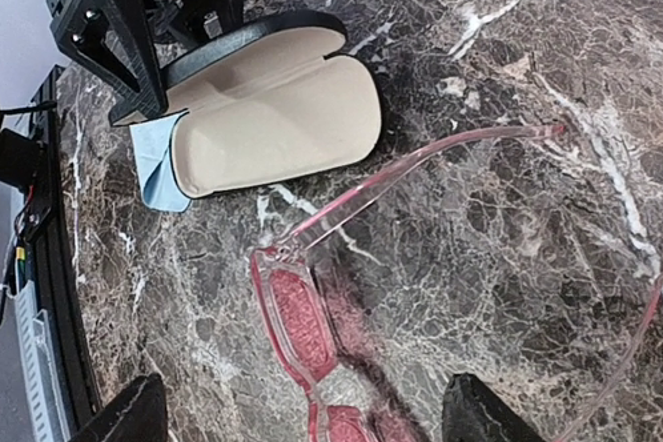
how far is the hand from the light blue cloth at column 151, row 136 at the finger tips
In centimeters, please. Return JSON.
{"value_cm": 32}
